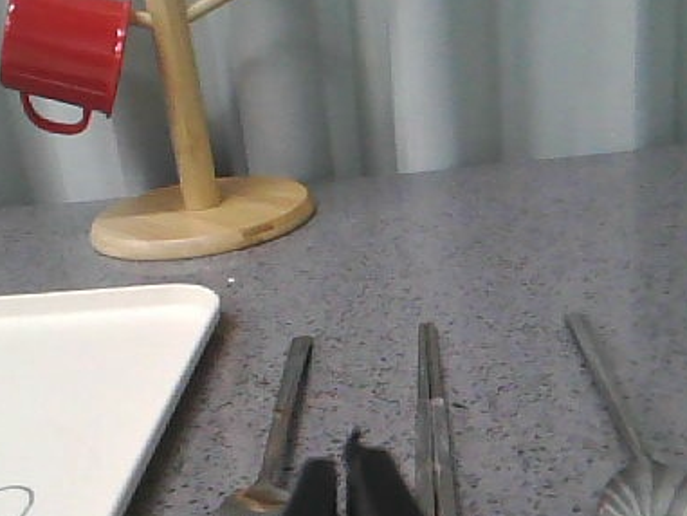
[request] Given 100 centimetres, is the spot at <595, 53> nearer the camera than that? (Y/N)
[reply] Y
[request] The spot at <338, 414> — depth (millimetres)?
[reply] The camera is 342 millimetres from the spot at <338, 414>.
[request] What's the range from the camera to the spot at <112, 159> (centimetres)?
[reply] It's roughly 68.2 centimetres from the lens.
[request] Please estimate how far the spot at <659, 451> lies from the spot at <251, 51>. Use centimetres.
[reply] It's about 44.0 centimetres.
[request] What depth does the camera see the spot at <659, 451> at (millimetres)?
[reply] The spot at <659, 451> sits about 297 millimetres away.
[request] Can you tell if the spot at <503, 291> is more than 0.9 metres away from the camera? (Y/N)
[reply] N
